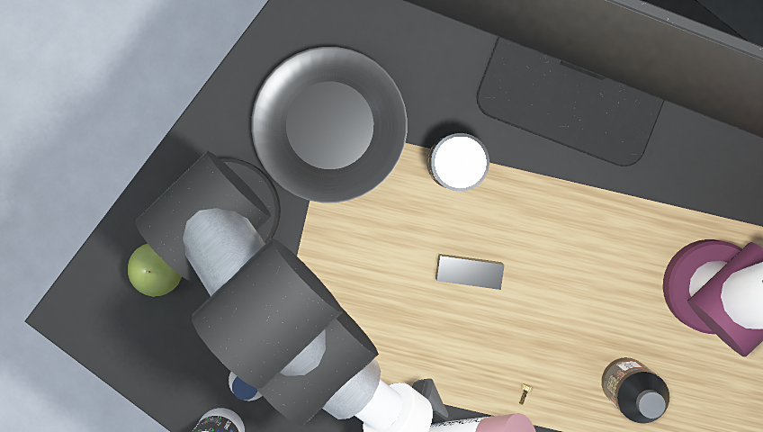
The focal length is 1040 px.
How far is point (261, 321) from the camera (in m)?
0.945
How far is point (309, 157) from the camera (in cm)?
129.2
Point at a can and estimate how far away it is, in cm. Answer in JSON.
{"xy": [458, 162], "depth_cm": 117.5}
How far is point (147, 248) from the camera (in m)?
1.254
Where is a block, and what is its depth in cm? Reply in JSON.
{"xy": [470, 271], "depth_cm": 126.8}
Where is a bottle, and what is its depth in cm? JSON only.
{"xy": [635, 390], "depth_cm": 120.3}
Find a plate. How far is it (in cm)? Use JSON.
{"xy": [328, 124], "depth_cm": 129.0}
